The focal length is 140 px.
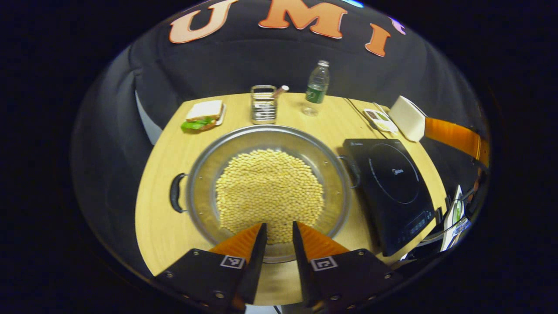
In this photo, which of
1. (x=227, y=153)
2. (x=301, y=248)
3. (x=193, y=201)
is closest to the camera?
(x=301, y=248)

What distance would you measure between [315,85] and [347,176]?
0.30 metres

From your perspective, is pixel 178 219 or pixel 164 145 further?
pixel 164 145

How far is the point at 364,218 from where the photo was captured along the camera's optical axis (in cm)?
22.5

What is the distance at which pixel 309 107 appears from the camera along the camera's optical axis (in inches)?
16.07

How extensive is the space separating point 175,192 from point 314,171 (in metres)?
0.31

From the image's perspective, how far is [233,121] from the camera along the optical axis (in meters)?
0.38

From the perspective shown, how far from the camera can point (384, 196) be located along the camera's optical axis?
21.3 centimetres

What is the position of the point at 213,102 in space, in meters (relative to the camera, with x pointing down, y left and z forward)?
(-0.202, 0.209, 0.373)

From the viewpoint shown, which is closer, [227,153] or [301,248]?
[301,248]

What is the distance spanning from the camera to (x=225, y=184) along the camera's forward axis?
0.25 m

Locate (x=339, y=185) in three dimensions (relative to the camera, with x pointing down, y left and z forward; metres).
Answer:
(0.056, -0.112, 0.234)

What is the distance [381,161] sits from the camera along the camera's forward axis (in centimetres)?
27.1

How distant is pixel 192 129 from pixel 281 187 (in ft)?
1.09

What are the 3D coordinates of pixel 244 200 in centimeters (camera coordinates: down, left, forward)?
(8.6, 6.2, 23.4)

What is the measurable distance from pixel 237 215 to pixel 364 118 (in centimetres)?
56.1

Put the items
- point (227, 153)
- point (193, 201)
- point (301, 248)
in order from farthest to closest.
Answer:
point (227, 153)
point (193, 201)
point (301, 248)

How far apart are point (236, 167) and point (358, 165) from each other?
0.26 meters

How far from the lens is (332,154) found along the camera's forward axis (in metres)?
0.26

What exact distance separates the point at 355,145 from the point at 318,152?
0.348 ft

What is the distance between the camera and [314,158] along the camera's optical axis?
0.28m

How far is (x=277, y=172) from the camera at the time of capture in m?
0.28

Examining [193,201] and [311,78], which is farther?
[311,78]
